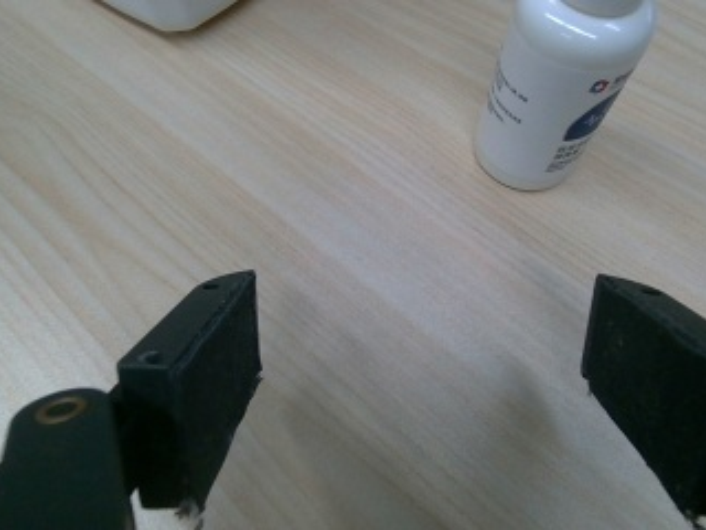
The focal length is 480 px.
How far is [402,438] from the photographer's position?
0.111 m

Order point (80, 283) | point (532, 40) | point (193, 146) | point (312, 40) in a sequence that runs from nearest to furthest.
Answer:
point (532, 40) → point (80, 283) → point (193, 146) → point (312, 40)

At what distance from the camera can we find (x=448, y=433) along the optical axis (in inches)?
4.38

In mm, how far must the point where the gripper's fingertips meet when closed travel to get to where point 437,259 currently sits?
23

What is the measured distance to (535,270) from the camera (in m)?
0.130

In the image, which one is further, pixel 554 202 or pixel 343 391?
pixel 554 202

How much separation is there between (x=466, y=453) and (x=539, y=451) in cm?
1.7

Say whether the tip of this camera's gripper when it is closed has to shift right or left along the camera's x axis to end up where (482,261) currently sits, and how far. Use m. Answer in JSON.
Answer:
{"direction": "right", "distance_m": 0.022}

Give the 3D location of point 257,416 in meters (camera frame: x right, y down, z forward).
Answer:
(-0.022, 0.035, 0.113)

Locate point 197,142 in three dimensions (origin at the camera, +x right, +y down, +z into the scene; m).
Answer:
(-0.048, -0.038, 0.150)

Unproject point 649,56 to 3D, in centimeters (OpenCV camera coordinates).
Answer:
(10.8, -7.6, 16.9)

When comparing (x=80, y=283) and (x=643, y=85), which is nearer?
(x=80, y=283)

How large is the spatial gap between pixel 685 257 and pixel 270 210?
0.119 meters

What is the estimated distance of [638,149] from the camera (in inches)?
5.90

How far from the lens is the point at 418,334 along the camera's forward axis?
12.2 cm

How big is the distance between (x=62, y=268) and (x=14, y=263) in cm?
1.3

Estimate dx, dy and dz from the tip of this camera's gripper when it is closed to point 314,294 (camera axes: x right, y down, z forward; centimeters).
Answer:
(-2.4, 0.1, 1.5)

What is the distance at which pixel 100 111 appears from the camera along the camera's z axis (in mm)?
155

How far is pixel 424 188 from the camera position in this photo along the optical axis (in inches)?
5.60

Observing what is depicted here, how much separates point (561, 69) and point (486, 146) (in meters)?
0.036

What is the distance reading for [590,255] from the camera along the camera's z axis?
132 millimetres

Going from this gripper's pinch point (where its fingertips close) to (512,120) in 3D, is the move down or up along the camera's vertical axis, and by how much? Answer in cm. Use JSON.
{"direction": "up", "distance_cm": 4.4}

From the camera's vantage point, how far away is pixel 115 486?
1.94 inches

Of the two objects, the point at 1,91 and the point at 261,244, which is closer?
the point at 261,244

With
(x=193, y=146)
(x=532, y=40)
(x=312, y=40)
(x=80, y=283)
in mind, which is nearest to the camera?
(x=532, y=40)

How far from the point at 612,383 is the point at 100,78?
0.173m
